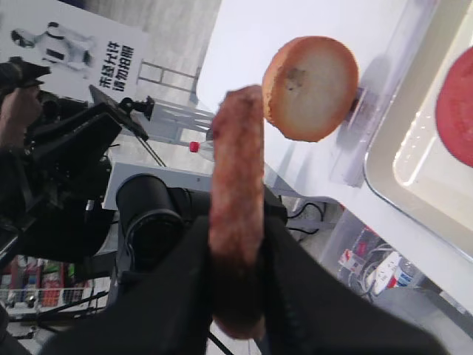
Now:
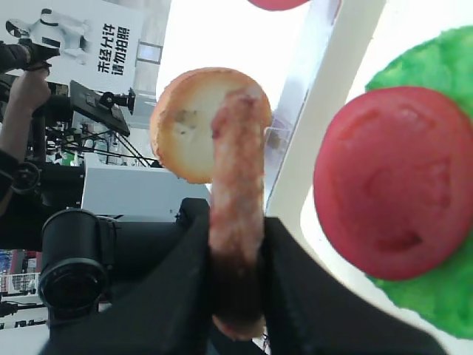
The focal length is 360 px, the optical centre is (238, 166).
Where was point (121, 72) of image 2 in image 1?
[122, 89]
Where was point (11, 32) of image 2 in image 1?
[16, 41]
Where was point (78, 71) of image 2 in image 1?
[80, 84]
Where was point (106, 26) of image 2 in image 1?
[110, 43]
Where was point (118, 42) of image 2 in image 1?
[122, 60]
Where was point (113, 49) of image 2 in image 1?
[116, 66]
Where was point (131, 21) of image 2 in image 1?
[136, 41]
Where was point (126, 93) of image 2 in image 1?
[144, 100]
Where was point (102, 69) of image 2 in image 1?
[103, 85]
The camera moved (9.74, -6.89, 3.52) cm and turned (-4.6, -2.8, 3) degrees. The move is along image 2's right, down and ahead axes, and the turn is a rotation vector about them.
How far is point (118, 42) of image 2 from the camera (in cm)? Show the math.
In image 1: (122, 60)
Lens distortion: small
With the camera's turn undone = (122, 60) rotated by (4.6, 2.8, -3) degrees = (132, 36)
Shift in x = 132 - 118 = 14 px
Pixels from centre = 132 - 238 = -106 px
Depth = (focal length * move right - pixels from centre * move ahead) / shift = (360 * 9.74 - (-106) * 3.52) / 14 = (3506.4 - (-373.12)) / 14 = 3879.52 / 14 = 277.1 cm
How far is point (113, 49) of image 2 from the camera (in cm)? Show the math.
In image 1: (116, 66)
Lens distortion: small
With the camera's turn undone = (116, 66) rotated by (4.6, 2.8, -3) degrees = (127, 42)
Shift in x = 127 - 113 = 14 px
Pixels from centre = 127 - 238 = -111 px
Depth = (focal length * move right - pixels from centre * move ahead) / shift = (360 * 9.74 - (-111) * 3.52) / 14 = (3506.4 - (-390.72)) / 14 = 3897.12 / 14 = 278.4 cm
